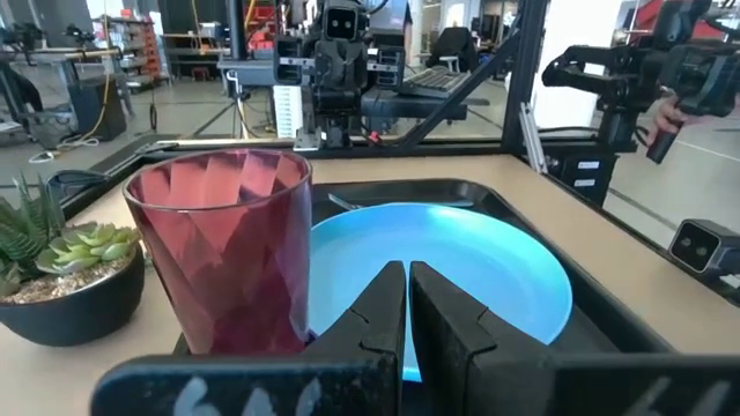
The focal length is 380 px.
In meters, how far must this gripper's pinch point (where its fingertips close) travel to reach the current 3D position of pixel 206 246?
0.102

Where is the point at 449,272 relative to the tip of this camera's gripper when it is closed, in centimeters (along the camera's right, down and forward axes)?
(6.7, 4.2, 27.3)

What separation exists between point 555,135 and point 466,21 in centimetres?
453.2

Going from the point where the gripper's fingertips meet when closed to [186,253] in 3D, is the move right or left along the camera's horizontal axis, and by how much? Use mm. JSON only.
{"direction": "left", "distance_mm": 94}

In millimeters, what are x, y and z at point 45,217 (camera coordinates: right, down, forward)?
(-272, 5, 308)

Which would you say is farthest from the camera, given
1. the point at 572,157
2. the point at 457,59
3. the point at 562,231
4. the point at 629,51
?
the point at 457,59

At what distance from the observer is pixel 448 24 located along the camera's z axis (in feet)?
15.874

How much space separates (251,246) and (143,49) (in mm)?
6198

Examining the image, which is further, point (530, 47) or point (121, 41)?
point (121, 41)

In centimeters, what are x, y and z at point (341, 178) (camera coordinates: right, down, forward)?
(-5.9, -6.4, 70.8)

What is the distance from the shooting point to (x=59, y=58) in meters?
4.376

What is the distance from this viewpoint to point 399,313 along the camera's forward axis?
72 millimetres

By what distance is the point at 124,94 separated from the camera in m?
4.759

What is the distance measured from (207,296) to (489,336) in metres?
0.156

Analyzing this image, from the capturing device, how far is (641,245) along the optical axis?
0.478m

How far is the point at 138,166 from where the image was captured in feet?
2.403

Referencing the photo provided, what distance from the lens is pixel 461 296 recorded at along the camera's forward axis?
8.1cm

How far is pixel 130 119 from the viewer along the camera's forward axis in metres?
4.779

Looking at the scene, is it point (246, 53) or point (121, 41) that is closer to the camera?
point (246, 53)

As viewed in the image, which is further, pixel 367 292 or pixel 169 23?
pixel 169 23

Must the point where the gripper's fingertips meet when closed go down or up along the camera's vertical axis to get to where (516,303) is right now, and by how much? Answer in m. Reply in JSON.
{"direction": "down", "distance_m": 0.062}

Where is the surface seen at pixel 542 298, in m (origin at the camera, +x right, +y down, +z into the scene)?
(0.149, 0.076, 0.328)

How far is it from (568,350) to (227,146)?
0.766 m

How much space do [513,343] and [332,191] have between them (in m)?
0.538

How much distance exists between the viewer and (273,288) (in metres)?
0.192

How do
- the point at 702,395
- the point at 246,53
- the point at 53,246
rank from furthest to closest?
the point at 246,53, the point at 53,246, the point at 702,395

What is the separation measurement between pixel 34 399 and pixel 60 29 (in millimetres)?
6206
